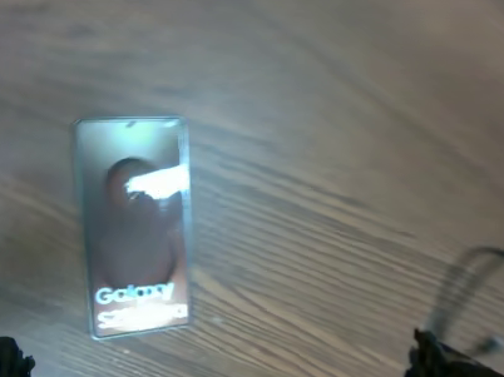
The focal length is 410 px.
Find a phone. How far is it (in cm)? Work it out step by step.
Location: (132, 150)
Edges: (129, 118), (141, 332)
Size in pixels = √((141 - 129)² + (332 - 118)²) = 214 px
True size ≈ 16.3 cm
Depth = focal length × true size / size in pixels = 410 × 16.3 / 214 = 31.2 cm
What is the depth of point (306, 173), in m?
0.355
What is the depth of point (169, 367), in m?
0.335
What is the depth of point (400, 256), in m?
0.395
